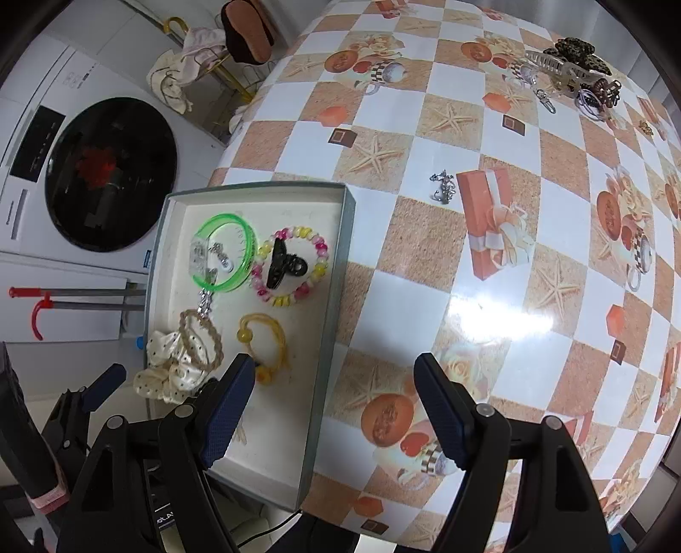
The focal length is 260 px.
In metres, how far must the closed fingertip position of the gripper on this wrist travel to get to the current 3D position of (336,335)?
0.087

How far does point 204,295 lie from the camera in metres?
0.246

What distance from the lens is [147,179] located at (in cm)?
65.1

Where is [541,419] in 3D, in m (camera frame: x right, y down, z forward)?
(0.184, 0.114, 0.155)

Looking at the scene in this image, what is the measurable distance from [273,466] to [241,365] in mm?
197

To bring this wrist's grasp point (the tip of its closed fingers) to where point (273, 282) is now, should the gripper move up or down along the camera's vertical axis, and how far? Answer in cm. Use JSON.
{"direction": "up", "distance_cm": 4.4}

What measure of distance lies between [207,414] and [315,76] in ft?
1.135

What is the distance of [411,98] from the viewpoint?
8.19 inches

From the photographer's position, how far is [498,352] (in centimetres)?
17.6

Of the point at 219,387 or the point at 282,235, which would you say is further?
the point at 282,235

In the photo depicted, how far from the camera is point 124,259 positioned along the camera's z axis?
2.230 feet

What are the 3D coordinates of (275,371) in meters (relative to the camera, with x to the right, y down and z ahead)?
(-0.052, 0.073, 0.223)

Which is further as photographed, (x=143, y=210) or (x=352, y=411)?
(x=143, y=210)

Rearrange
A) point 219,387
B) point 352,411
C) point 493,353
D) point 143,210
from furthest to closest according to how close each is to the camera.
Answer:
1. point 143,210
2. point 352,411
3. point 493,353
4. point 219,387

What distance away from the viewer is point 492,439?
0.057 metres

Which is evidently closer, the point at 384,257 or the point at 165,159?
the point at 384,257

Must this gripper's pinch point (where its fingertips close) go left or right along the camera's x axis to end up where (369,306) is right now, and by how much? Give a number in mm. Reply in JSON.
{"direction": "right", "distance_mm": 28}

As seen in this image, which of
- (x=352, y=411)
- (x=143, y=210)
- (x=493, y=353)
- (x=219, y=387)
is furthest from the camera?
(x=143, y=210)

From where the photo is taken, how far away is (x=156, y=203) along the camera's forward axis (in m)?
0.725

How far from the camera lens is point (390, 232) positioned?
20.8 centimetres

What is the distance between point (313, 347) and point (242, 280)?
89 millimetres

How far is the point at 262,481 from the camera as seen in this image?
217 millimetres

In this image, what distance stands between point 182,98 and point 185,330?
2.526 feet

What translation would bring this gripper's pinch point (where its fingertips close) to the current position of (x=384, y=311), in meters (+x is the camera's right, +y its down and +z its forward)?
(0.040, -0.020, 0.077)

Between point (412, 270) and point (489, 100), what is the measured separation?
0.688 feet

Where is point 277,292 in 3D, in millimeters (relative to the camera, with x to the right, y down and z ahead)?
(-49, 2, 226)
